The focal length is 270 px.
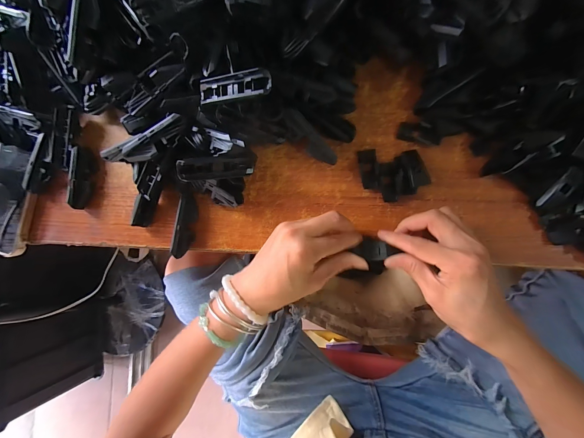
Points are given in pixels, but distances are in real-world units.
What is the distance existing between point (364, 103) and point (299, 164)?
95mm

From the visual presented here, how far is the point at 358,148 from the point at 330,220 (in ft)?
0.311

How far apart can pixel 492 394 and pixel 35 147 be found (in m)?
0.636

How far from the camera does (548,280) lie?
1.179ft

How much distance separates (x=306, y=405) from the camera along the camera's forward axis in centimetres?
38.7

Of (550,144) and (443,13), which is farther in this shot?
(550,144)

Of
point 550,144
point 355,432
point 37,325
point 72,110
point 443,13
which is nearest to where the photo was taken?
point 443,13

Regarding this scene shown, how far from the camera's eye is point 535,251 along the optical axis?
26.4 cm

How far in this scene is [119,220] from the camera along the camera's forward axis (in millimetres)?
322

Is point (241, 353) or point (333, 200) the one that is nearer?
point (333, 200)

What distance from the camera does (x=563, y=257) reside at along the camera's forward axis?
0.850ft

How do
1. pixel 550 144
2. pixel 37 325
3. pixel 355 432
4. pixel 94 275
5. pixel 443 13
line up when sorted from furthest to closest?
pixel 94 275, pixel 37 325, pixel 355 432, pixel 550 144, pixel 443 13

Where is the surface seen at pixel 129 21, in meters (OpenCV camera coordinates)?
(-0.153, -0.186, 0.254)

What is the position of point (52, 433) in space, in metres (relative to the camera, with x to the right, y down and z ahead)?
(-0.892, 0.800, 1.005)

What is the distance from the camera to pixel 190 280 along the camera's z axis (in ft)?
1.222

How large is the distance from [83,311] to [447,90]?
1320 mm

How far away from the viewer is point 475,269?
208 mm

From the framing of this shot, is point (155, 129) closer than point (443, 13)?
No

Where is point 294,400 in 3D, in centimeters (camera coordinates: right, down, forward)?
(0.4, 26.0, 38.5)

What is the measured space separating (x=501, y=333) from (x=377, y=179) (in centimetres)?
16.9

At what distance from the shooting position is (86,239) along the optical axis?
12.80 inches

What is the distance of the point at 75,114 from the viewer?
31.9 centimetres

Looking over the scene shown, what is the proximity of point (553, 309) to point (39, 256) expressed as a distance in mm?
1158
